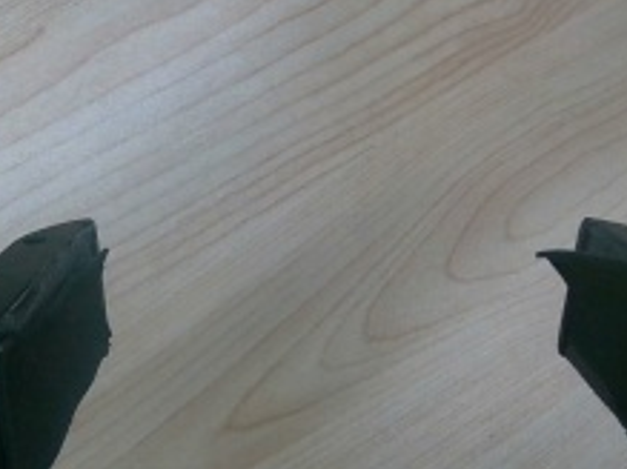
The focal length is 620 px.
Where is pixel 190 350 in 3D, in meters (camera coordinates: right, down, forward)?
(-0.035, 0.033, 0.174)

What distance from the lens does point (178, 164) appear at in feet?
0.603

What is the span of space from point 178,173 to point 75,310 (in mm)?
97

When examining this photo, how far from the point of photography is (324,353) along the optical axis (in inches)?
6.96

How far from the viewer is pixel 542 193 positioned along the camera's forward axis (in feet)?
0.628

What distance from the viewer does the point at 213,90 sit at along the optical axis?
18.9 cm

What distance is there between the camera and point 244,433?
0.559 feet

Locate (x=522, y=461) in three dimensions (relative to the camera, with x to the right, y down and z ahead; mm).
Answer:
(59, 65, 175)

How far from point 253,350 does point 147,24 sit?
104 mm

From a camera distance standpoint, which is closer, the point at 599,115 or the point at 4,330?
the point at 4,330

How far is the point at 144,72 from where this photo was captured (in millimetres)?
188

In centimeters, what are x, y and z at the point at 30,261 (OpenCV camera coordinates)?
(-4.1, 0.4, 8.8)

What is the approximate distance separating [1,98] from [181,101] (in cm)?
5.4

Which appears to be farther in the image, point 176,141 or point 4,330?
point 176,141

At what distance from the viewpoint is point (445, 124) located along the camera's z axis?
193mm

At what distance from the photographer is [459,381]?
0.585 feet

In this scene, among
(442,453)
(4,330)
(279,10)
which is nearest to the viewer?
(4,330)

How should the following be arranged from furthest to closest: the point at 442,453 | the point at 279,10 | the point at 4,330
1. the point at 279,10
2. the point at 442,453
3. the point at 4,330

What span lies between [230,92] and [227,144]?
0.64 inches

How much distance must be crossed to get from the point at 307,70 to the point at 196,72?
0.111 ft

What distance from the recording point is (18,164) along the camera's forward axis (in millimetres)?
180
